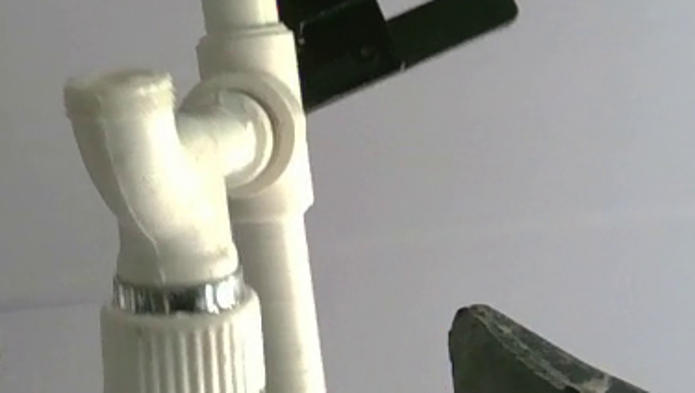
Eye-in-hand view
Of the spot at pixel [627, 151] and the spot at pixel [521, 382], the one with the larger depth is the spot at pixel [627, 151].
The scene depth at the spot at pixel [340, 130] is 766mm.
The straight-line distance between the spot at pixel [340, 130] and the spot at pixel [341, 317] is 176mm.
The distance from the camera to the spot at pixel [341, 317] is 725mm.
Comparing how far the spot at pixel [514, 295] and the spot at pixel [404, 39] are from the camera, the nearer is the spot at pixel [404, 39].
From the lens, the spot at pixel [280, 2] is about 283mm away.
